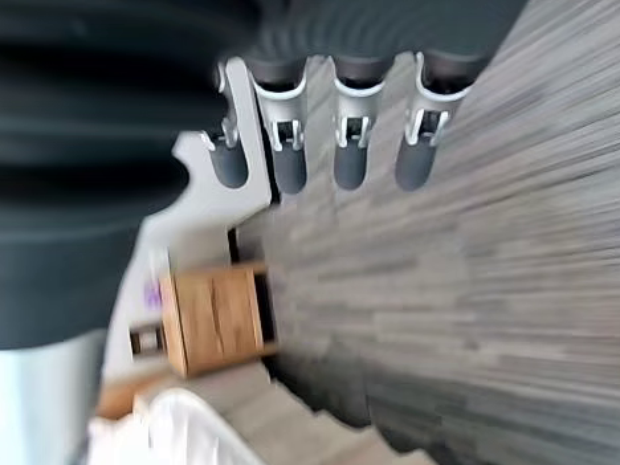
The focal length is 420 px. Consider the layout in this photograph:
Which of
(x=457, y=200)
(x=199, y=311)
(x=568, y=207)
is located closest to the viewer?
(x=568, y=207)

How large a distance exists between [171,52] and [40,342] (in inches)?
2.39

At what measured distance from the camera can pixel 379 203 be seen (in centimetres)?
95.2

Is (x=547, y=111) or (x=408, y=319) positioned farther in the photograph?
(x=408, y=319)

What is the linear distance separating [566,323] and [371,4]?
67.9 centimetres

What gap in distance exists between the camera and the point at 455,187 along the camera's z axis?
30.22 inches

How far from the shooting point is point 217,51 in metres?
0.069

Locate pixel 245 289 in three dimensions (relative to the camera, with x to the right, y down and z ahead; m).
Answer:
(-0.234, 0.209, 1.489)

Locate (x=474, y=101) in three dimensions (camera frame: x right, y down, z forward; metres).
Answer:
(0.270, -0.214, 0.710)

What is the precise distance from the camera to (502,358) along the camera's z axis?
728 mm

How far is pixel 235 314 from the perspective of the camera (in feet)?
4.777

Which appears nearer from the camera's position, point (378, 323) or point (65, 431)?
point (65, 431)

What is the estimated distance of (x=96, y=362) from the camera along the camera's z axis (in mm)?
116

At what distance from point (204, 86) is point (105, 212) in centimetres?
2.6

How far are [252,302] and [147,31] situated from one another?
4.845ft

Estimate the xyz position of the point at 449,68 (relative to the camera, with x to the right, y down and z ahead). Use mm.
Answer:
(33, -38, 102)

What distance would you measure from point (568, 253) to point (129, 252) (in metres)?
0.663

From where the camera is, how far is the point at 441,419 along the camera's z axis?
34.51 inches

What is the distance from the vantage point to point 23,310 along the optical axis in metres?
0.073

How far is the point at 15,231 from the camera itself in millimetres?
63

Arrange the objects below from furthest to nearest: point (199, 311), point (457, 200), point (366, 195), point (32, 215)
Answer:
1. point (199, 311)
2. point (366, 195)
3. point (457, 200)
4. point (32, 215)

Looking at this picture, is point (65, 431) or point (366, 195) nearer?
point (65, 431)

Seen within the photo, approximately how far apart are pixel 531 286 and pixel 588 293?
84mm
